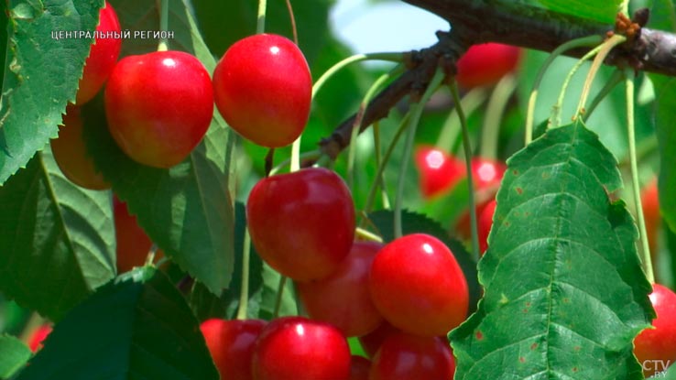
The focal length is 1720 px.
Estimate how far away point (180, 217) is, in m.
0.333
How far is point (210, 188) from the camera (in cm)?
33.8
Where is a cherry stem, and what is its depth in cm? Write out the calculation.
Pixel: (636, 179)
Opposite edges: (626, 70), (650, 283)
Size in the image = √((650 − 626)² + (283 − 70)²) = 214 px
Actual size ≈ 4.0 cm
Distance from the camera = focal length × actual size / size in the image = 1720 × 4.0 / 214 = 32.1 cm
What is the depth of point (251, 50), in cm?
31.2
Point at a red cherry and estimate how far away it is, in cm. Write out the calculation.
Pixel: (158, 106)
Opposite edges: (148, 165), (169, 51)
Size in the image = √((169 − 148)² + (165 − 51)²) = 116 px
Actual size ≈ 2.1 cm
Distance from the camera = focal length × actual size / size in the image = 1720 × 2.1 / 116 = 31.1 cm
